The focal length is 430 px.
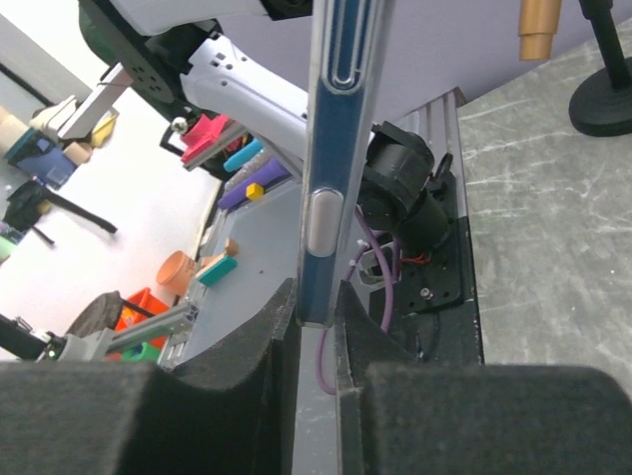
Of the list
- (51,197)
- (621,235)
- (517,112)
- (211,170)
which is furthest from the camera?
(51,197)

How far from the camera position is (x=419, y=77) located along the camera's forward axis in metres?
0.672

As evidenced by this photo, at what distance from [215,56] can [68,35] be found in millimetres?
2947

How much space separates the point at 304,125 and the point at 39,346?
0.763 metres

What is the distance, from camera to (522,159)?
493 millimetres

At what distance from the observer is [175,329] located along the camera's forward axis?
2.596 ft

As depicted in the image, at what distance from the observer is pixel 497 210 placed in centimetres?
47.2

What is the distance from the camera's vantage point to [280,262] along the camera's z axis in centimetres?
70.3

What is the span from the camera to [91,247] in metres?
2.479

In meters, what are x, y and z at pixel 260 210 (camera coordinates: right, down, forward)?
(-0.111, -0.054, 0.873)

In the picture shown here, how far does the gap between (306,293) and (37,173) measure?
2.864m

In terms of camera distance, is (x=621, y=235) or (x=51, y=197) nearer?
(x=621, y=235)

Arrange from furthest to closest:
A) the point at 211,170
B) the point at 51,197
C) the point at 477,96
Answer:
the point at 51,197 → the point at 211,170 → the point at 477,96

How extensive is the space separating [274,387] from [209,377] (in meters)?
0.018

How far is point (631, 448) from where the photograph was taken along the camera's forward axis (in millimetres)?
28

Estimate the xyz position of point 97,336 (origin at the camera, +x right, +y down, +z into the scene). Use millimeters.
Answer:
(-456, 206, 922)

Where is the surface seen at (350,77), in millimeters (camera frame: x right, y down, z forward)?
(6, -26, 70)

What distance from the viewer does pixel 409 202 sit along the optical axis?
41.4 centimetres

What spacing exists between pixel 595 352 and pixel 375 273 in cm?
25.8

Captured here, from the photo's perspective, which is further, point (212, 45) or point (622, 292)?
point (212, 45)

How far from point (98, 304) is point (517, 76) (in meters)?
1.616

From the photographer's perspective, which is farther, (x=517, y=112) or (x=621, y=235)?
(x=517, y=112)

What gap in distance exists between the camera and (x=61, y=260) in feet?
7.686
